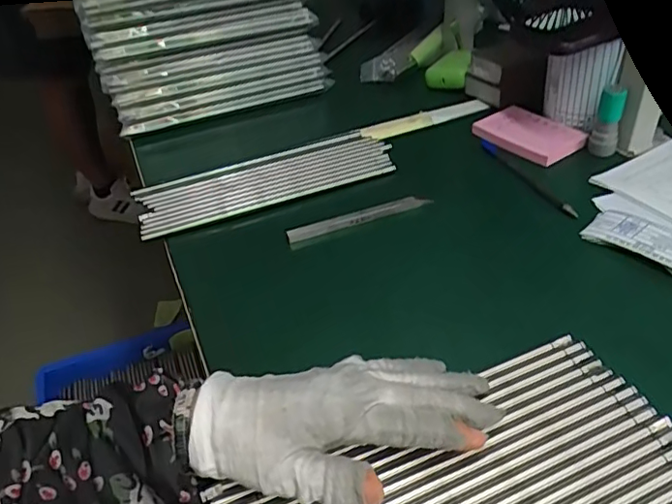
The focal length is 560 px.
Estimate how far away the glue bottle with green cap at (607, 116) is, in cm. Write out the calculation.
Edges: (614, 84), (599, 157)
Real size ≈ 7.1 cm
Apparent size = √((614 − 599)² + (157 − 84)²) = 75 px
Distance = focal length × real size / apparent size = 560 × 7.1 / 75 = 53.0 cm
